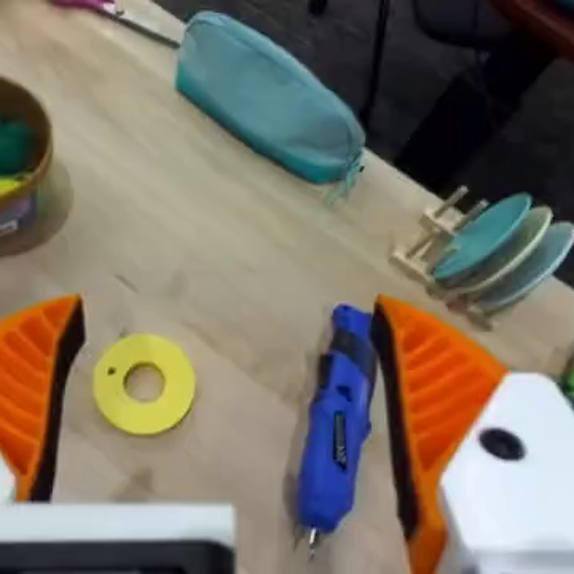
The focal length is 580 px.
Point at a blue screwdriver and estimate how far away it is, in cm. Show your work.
Position in the image: (338, 408)
Edges: (307, 428), (366, 438)
Apparent size = √((366 − 307)² + (438 − 428)²) = 60 px
True size ≈ 5.0 cm
Distance from the camera = focal length × true size / apparent size = 580 × 5.0 / 60 = 48.3 cm
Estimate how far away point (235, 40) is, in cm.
60.0
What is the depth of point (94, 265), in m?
0.56
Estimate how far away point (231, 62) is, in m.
0.61
